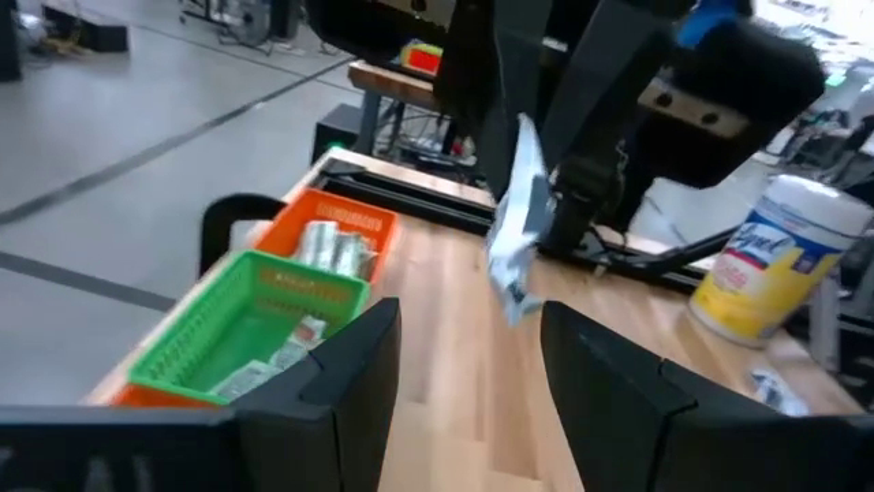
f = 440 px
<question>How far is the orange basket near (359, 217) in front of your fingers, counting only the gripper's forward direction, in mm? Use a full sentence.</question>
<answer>Moving straight along its axis, the tool tip reaches the level of the orange basket near (359, 217) after 391 millimetres.</answer>
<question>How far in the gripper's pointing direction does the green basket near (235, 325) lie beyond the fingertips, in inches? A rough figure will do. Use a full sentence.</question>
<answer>The gripper's remaining advance to be level with the green basket near (235, 325) is 9 inches.</answer>
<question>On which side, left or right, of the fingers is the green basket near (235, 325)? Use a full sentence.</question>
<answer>From the hand's current position, the green basket near (235, 325) is to the left.</answer>
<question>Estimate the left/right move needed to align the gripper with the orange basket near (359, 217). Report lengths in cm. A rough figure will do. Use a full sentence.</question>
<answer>The sideways correction needed to align the end effector with the orange basket near (359, 217) is 10 centimetres to the left.</answer>
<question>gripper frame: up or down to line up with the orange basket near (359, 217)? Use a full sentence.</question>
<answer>To aim directly at the orange basket near (359, 217), the end effector must shift, in its own frame, down.</answer>
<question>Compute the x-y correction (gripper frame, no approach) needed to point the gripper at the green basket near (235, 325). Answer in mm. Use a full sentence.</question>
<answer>To center the green basket near (235, 325) on the tool axis, the gripper moves 179 millimetres to the left and 127 millimetres down.</answer>
